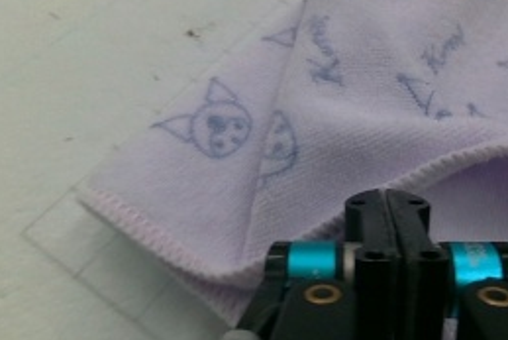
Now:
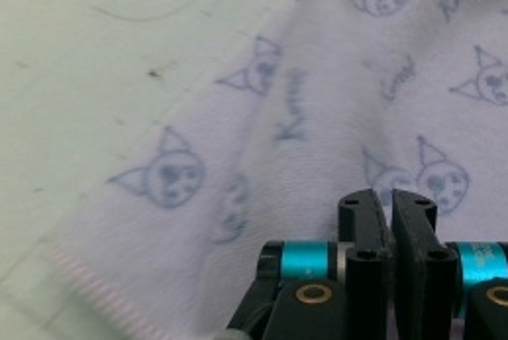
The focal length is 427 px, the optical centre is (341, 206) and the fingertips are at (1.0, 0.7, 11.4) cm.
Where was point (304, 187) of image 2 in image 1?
[354, 144]
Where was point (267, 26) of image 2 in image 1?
out of view
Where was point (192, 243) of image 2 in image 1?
[238, 194]
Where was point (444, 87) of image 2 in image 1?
[492, 60]
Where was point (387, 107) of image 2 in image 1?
[438, 71]
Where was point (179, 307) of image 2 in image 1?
[225, 256]
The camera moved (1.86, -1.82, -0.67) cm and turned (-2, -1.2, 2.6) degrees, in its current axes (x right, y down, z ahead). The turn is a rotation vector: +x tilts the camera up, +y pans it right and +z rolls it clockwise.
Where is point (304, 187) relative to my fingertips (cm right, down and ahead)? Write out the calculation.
Match in image 1: (354, 144)
Lens distortion: small
Corrected for the turn = (354, 144) rotated by (2, 1.2, -2.6) degrees = (360, 128)
Parallax in y = 128 − 187 = -59 px
Pixels from centre = 128 − 206 = -78 px
Depth = (focal length × move down − pixels from centre × move ahead) ÷ parallax = (427 × (-1.82) − (-78) × (-0.67)) ÷ (-59) = (-777.14 − 52.26) ÷ (-59) = -829.4 ÷ (-59) = 14.1 cm
Right of the camera = (x − centre x) × depth ÷ focal length = (304 − 341) × 14.1 ÷ 427 = -1.2 cm
Down from the camera = (y − centre y) × depth ÷ focal length = (187 − 206) × 14.1 ÷ 427 = -0.6 cm
Offset = (right, down, depth) − fingertips = (-1.2, -0.6, 14.1) − (1.0, 0.7, 11.4) = (-2.2, -1.3, 2.7) cm
Would the fingertips close on that exact spot? no
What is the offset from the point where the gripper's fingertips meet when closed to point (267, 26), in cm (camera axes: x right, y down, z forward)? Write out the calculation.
Match in image 1: out of view, so can't triangulate
Depth ≈ 19.5 cm
Right of the camera = (x − centre x) × depth ÷ focal length = (267 − 341) × 19.5 ÷ 427 = -3.4 cm
Down from the camera = (y − centre y) × depth ÷ focal length = (26 − 206) × 19.5 ÷ 427 = -8.2 cm
Offset = (right, down, depth) − fingertips = (-3.4, -8.2, 19.5) − (1.0, 0.7, 11.4) = (-4.4, -8.9, 8.1) cm
Would the fingertips close on that exact spot? no
